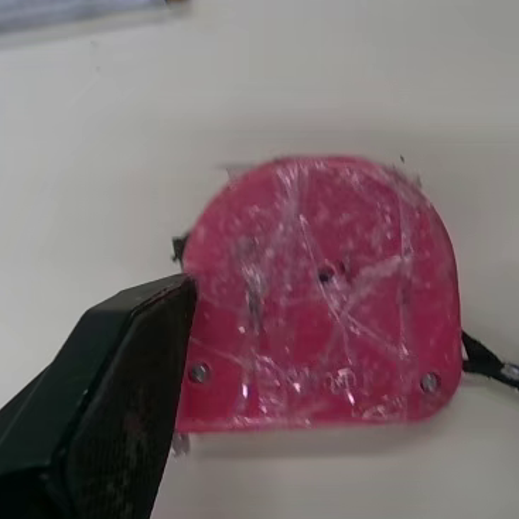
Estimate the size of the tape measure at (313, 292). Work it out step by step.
Actual span ≈ 4.9 cm
Endpoints: (307, 157), (320, 426)
Apparent span = sqrt((320 - 307)^2 + (426 - 157)^2) = 269 px
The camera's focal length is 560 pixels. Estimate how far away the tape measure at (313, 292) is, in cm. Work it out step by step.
Depth = focal length * actual span / apparent span = 560 * 4.9 / 269 = 10.2 cm
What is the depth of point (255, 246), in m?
0.102
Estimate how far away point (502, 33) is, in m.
0.146
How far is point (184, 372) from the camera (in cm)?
9.3
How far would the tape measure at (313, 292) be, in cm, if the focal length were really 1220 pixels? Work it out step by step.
Depth = focal length * actual span / apparent span = 1220 * 4.9 / 269 = 22.2 cm
